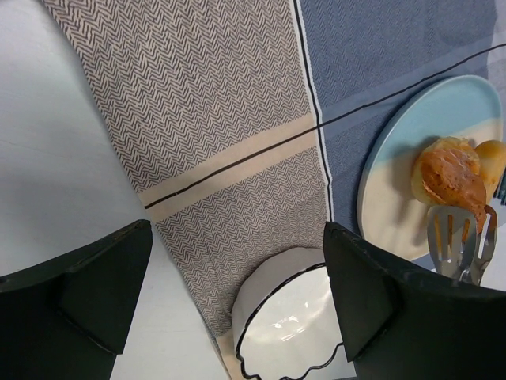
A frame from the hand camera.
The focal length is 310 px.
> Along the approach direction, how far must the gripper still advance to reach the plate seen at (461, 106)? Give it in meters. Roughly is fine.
Roughly 0.18 m.
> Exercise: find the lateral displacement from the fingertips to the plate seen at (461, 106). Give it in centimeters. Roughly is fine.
22 cm to the right.
